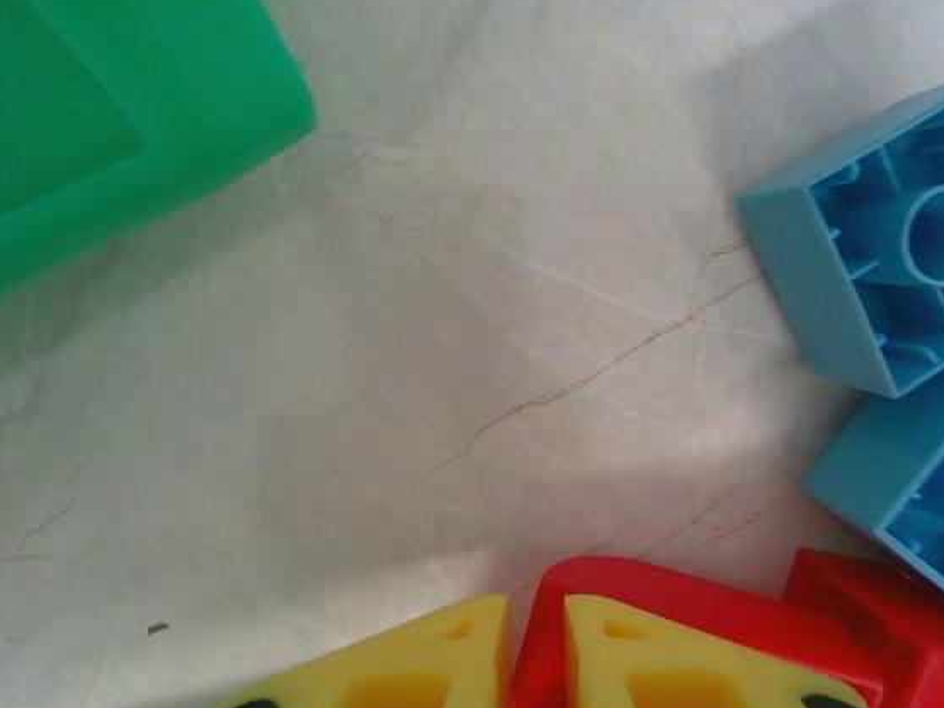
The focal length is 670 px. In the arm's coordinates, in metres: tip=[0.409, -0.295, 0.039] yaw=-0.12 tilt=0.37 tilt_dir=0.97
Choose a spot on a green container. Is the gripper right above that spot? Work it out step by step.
Green container: at (118, 102)
Going straight down, the gripper lands at: (536, 623)
Error right in the image ~ -0.041 m
Error up in the image ~ 0.063 m
Image right, in the arm's axes = (cos(yaw), sin(yaw)) = (cos(-0.12), sin(-0.12)) = (0.993, -0.120)
Image up, in the arm's axes = (-sin(yaw), cos(yaw)) = (0.120, 0.993)
Move = error right * image right + error up * image up = -0.041 * (0.993, -0.120) + 0.063 * (0.120, 0.993) = (-0.033, 0.067) m
Target = tip + move = (0.409, -0.295) + (-0.033, 0.067) = (0.376, -0.228) m
Length of the move = sqrt((-0.033)**2 + 0.067**2) = 0.075 m
Lined up (within 0.02 m)? 0.075 >= 0.02, so no
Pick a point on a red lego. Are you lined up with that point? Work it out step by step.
Red lego: at (713, 603)
Going straight down, the gripper lands at: (536, 623)
Error right in the image ~ 0.027 m
Error up in the image ~ 0.000 m
Image right, in the arm's axes = (cos(yaw), sin(yaw)) = (cos(-0.12), sin(-0.12)) = (0.993, -0.120)
Image up, in the arm's axes = (-sin(yaw), cos(yaw)) = (0.120, 0.993)
Move = error right * image right + error up * image up = 0.027 * (0.993, -0.120) + 0.000 * (0.120, 0.993) = (0.027, -0.003) m
Target = tip + move = (0.409, -0.295) + (0.027, -0.003) = (0.436, -0.298) m
Length of the move = sqrt(0.027**2 + (-0.003)**2) = 0.027 m
Lined up (within 0.02 m)? 0.027 >= 0.02, so no
